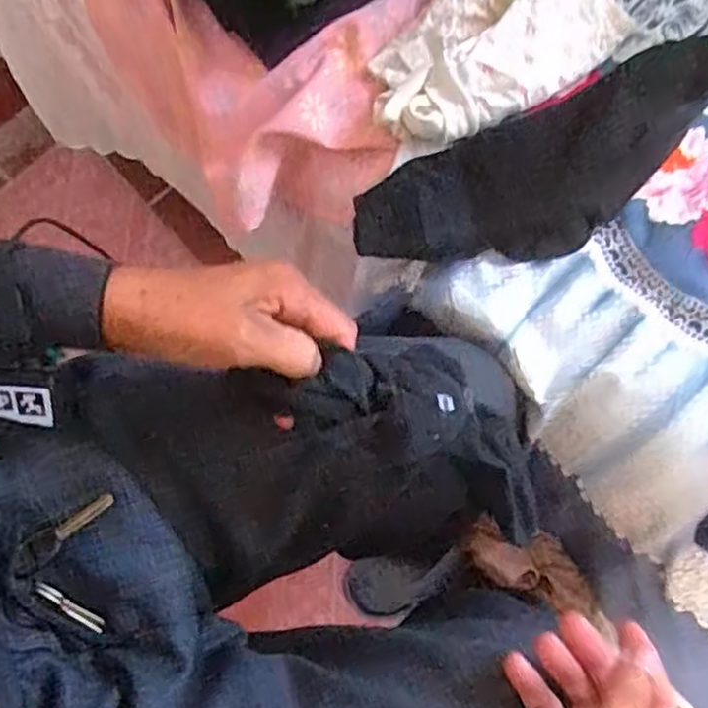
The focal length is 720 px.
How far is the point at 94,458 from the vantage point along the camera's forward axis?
1.400 ft

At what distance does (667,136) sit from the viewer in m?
0.520

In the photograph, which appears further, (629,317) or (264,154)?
(264,154)

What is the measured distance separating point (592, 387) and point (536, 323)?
0.060 meters

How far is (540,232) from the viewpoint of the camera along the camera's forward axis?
526 millimetres

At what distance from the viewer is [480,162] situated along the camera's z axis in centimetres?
52.5

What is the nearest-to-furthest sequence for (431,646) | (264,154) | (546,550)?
(431,646) < (264,154) < (546,550)

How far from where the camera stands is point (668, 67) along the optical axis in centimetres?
51.6

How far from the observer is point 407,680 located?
1.425 ft

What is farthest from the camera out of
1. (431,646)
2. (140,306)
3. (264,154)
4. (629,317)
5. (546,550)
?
(546,550)

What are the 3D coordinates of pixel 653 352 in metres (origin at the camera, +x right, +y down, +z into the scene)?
(0.204, -0.001, 0.487)

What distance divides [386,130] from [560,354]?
208 mm

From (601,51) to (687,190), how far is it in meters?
0.122

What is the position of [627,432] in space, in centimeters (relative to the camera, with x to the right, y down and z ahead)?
(19.1, 5.5, 49.5)

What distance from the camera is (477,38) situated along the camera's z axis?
1.741ft

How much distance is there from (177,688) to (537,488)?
1.000ft

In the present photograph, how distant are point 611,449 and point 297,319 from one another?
258 mm

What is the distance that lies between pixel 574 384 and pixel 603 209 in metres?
0.131

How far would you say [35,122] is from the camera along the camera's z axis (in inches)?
43.52

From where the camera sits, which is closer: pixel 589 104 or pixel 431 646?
pixel 431 646

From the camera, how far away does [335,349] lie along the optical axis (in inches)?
15.84

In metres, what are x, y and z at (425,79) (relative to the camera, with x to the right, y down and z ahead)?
(0.052, -0.199, 0.535)
